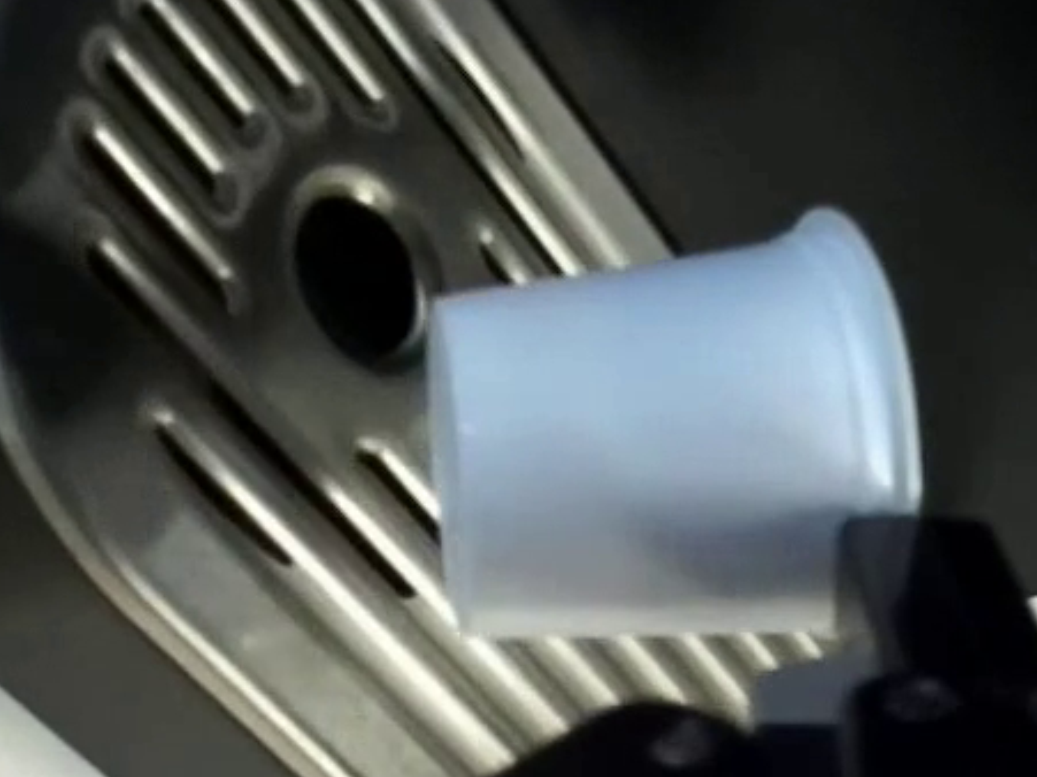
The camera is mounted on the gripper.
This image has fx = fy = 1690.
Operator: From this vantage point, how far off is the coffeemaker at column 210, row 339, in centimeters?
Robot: 20.1cm.
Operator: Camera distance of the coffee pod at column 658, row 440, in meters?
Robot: 0.171m.
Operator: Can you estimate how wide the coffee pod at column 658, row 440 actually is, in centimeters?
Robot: 5.0cm.
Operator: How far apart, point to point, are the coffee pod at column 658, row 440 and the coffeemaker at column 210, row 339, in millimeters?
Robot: 61mm.
